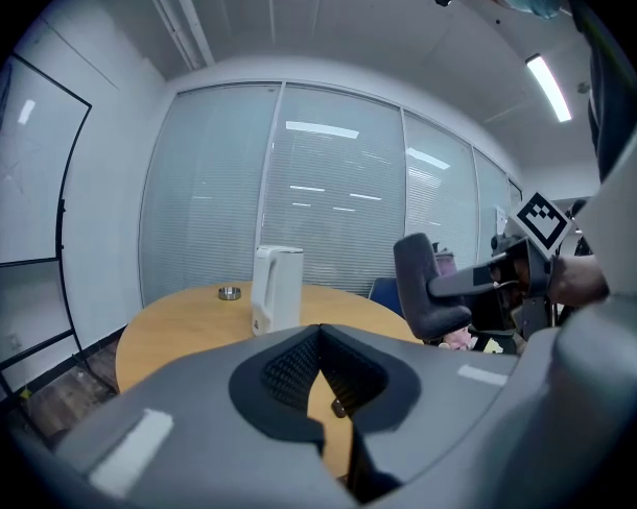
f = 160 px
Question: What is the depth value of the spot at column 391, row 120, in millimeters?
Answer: 1088mm.

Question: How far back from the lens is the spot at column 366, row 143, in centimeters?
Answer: 107.5cm.

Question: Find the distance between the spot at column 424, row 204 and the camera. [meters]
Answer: 1.175m.

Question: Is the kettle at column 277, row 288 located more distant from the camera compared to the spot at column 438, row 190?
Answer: No.

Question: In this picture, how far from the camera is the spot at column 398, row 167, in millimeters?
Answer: 1124mm.

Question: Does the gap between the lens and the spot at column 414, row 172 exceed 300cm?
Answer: No.

